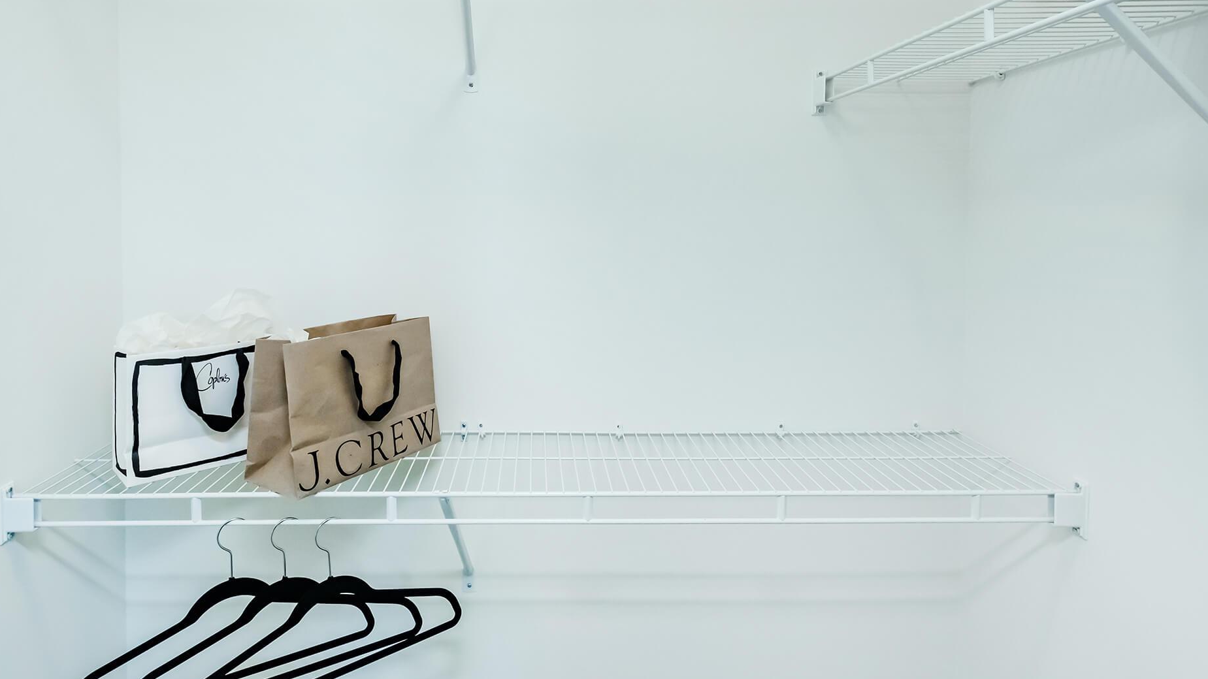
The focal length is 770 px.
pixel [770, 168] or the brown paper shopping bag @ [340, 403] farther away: pixel [770, 168]
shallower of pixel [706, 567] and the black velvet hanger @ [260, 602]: the black velvet hanger @ [260, 602]
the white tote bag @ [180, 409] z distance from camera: 82.6 cm
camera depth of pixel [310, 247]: 101.7 cm
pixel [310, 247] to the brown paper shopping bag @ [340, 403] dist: 26.5 cm
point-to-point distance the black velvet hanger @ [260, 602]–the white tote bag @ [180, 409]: 23.3 cm
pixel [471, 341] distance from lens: 103.2 cm
